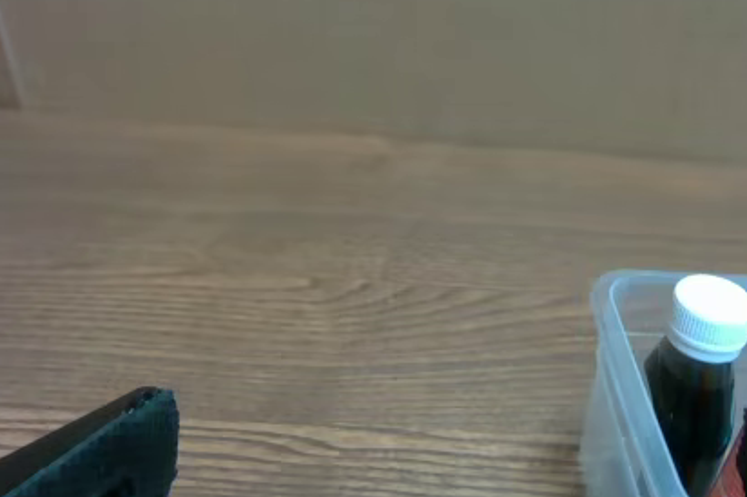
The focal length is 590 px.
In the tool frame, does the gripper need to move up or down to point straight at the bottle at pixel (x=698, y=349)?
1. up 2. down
2
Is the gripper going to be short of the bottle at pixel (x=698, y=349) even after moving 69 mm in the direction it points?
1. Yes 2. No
1
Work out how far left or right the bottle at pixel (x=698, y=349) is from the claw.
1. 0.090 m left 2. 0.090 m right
2
